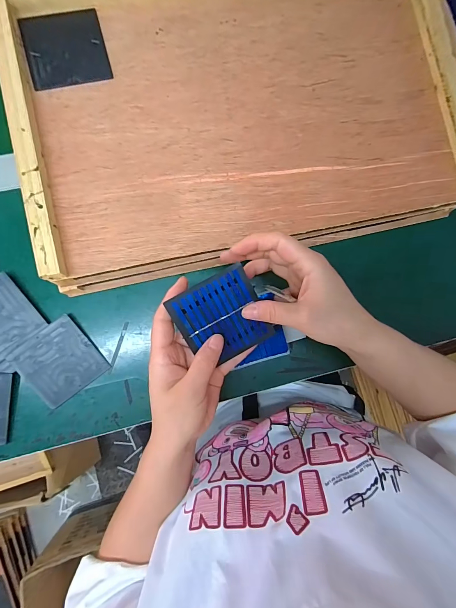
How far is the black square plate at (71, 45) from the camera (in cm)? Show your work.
Edge pixels: (25, 55), (104, 43)
True size ~ 8.4 cm
Size in the image = sqrt((104 - 25)**2 + (55 - 43)**2) = 80 px
Focal length ~ 300 px
Distance = focal length * true size / size in the image = 300 * 8.4 / 80 = 31.5 cm
